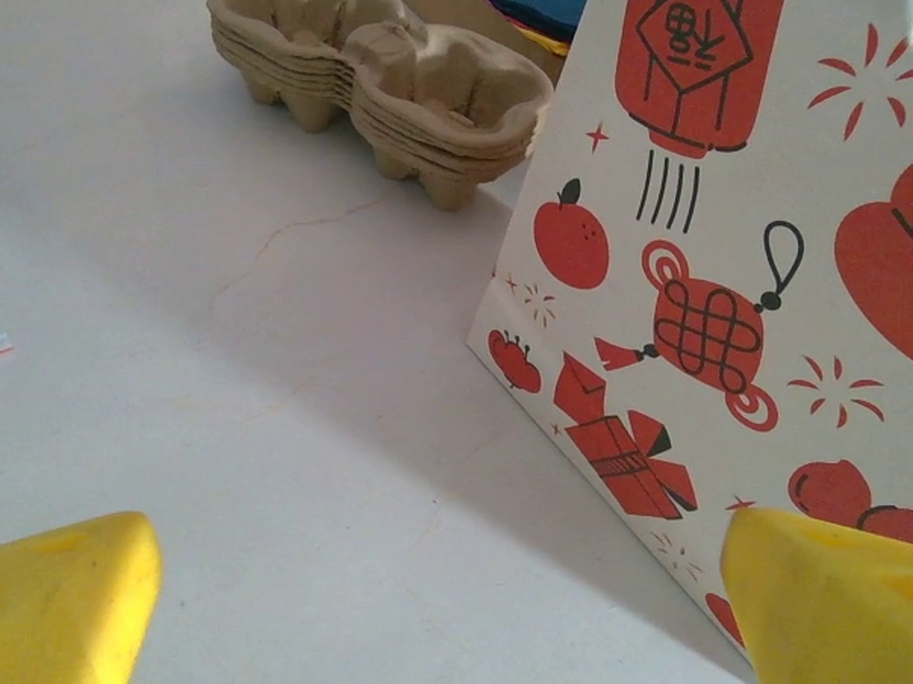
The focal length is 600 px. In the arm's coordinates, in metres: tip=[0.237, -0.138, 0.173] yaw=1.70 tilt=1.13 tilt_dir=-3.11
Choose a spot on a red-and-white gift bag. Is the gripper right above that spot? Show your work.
Red-and-white gift bag: pixel (695, 317)
Spot straight below the gripper: (354, 682)
Gap right in the picture ≈ 0.087 m
Gap up in the picture ≈ 0.083 m
Picture right, in the arm's axes = (cos(yaw), sin(yaw)) = (cos(1.70), sin(1.70)) = (-0.129, 0.992)
Picture up, in the arm's axes = (-sin(yaw), cos(yaw)) = (-0.992, -0.129)
Move = gap right × picture right + gap up × picture up = 0.087 × (-0.129, 0.992) + 0.083 × (-0.992, -0.129) = (-0.094, 0.076) m
New position = tip + move = (0.237, -0.138) + (-0.094, 0.076) = (0.143, -0.062) m
Length of the move = √((-0.094)² + 0.076²) = 0.121 m
Lined up (within 0.02 m)? 0.121 ≥ 0.02, so no
